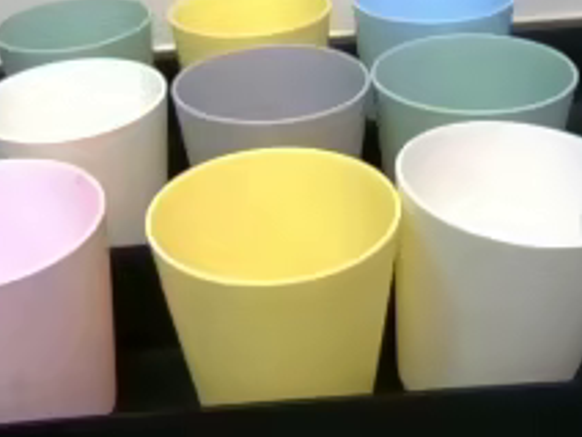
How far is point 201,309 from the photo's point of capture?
23.9 centimetres

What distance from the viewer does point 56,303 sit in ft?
0.803

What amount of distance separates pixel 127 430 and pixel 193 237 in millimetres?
60

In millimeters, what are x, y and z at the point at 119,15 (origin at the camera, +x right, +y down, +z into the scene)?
(-84, -99, 435)

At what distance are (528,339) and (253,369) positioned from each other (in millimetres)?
78

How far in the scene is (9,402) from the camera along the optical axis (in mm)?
256

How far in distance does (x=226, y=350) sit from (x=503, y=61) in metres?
0.183

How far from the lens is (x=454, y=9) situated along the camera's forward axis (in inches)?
17.16

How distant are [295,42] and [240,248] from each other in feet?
0.468

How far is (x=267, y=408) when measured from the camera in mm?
249

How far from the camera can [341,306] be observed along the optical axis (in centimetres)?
23.7

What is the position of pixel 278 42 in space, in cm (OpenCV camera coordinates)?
(-0.6, -7.5, 38.7)

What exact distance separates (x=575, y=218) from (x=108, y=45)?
212 millimetres

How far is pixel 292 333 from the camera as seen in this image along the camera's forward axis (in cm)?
23.8

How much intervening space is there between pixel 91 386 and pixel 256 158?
0.089 metres

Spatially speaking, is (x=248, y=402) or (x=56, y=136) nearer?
(x=248, y=402)

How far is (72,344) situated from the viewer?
259 mm

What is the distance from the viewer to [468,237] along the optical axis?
0.774 ft

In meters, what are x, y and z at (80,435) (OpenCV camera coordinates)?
(-0.061, 0.062, 0.251)
